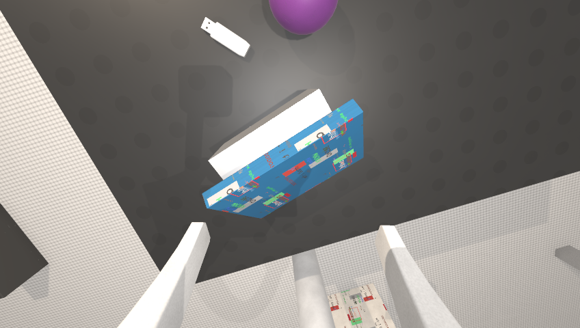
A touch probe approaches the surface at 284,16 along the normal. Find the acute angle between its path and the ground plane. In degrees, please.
About 26°.
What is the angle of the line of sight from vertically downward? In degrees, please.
About 18°.
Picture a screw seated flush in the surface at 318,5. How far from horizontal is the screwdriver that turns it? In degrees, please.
About 54°.
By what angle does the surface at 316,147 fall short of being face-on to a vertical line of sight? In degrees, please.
About 49°.
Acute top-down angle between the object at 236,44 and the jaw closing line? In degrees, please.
About 31°.
